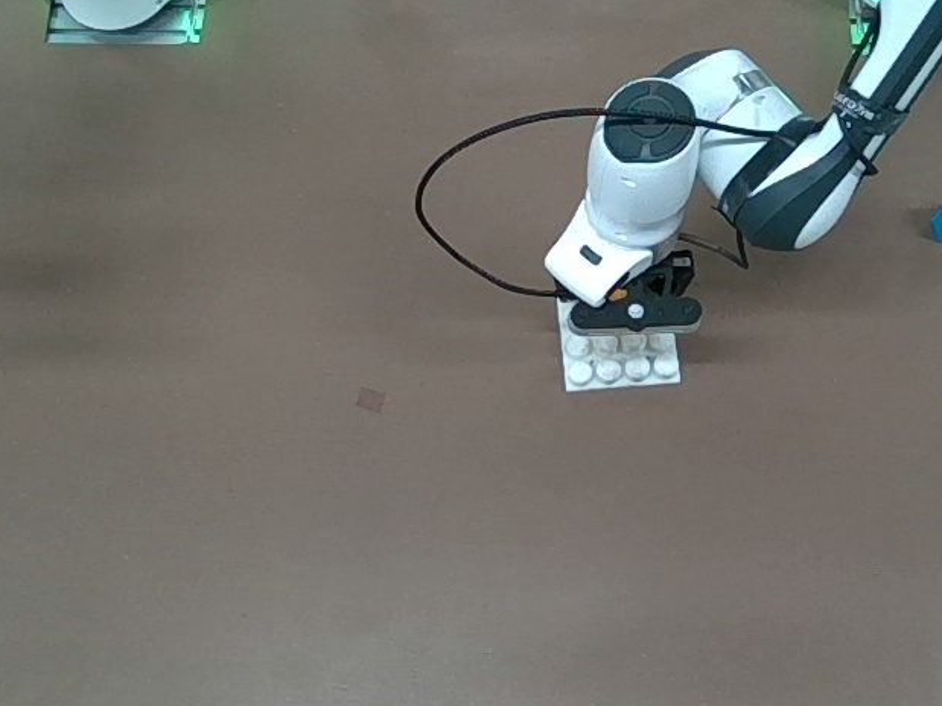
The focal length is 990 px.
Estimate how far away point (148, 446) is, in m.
1.093
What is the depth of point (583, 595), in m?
1.039
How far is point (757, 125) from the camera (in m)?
0.772
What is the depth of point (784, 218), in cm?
77.0
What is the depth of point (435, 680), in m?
1.013
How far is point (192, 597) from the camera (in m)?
1.039
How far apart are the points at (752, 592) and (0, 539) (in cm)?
80.0
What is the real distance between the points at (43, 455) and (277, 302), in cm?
30.4
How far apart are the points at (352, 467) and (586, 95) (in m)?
0.541
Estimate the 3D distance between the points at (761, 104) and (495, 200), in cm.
46.7
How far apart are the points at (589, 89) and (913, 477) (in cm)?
59.8
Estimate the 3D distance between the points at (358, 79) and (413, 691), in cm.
73.8
